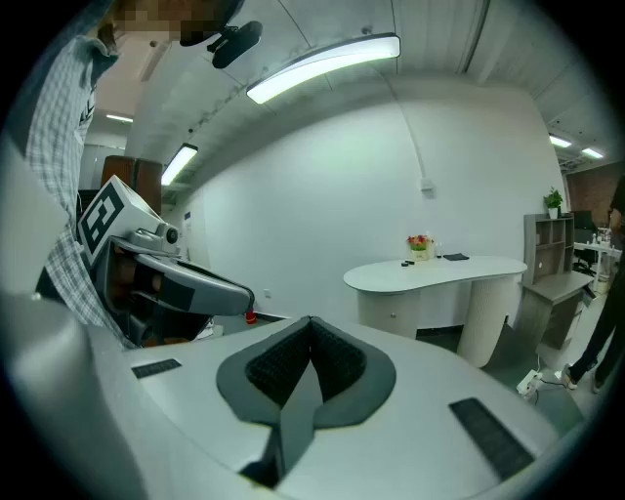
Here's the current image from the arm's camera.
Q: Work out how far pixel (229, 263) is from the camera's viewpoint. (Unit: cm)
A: 206 cm
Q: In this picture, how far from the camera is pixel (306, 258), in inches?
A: 58 in
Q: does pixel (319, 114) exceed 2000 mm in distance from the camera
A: no
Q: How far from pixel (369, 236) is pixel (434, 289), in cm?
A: 72 cm
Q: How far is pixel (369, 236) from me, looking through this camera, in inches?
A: 47 in
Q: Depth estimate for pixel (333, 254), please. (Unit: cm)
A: 135 cm
